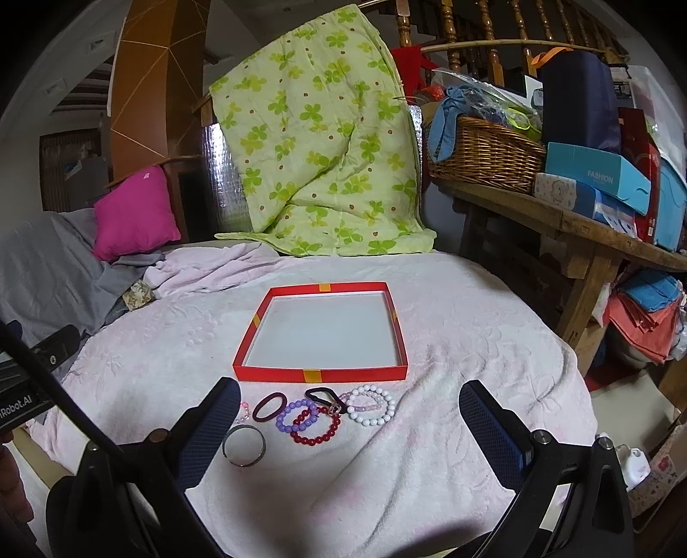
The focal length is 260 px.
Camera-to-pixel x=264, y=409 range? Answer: 340 mm
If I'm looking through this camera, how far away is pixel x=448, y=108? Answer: 606 mm
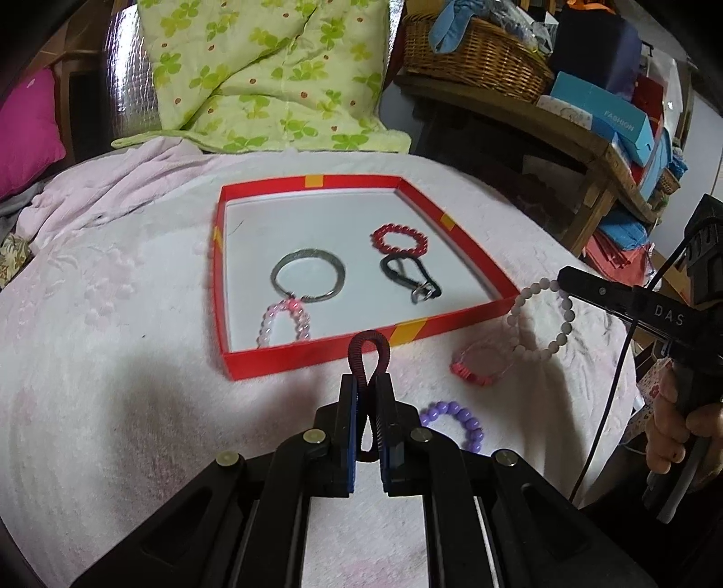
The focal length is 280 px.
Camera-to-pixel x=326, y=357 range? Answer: 186 mm
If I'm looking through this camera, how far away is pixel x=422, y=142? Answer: 1010 mm
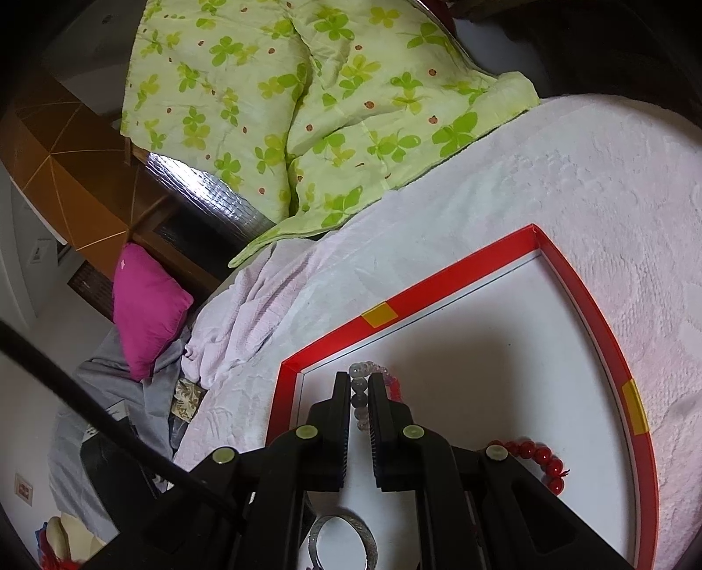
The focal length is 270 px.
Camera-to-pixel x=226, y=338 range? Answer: 490 mm
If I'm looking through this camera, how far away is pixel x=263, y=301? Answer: 446 mm
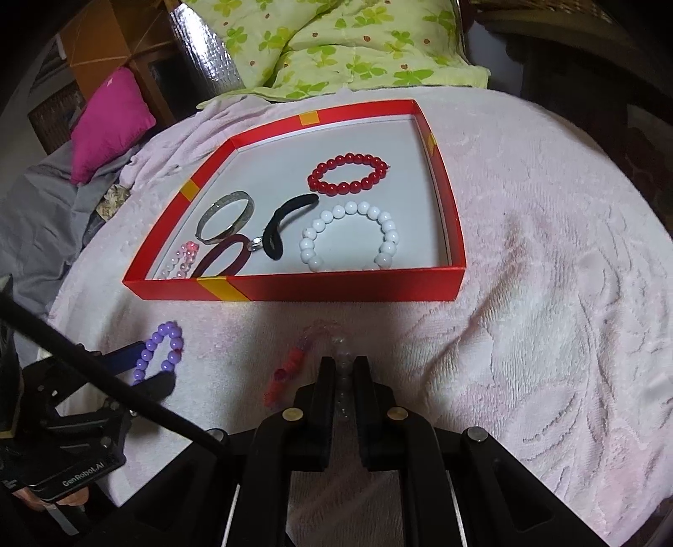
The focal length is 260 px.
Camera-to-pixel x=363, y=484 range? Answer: 93 mm
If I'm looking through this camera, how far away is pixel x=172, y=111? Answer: 633 mm
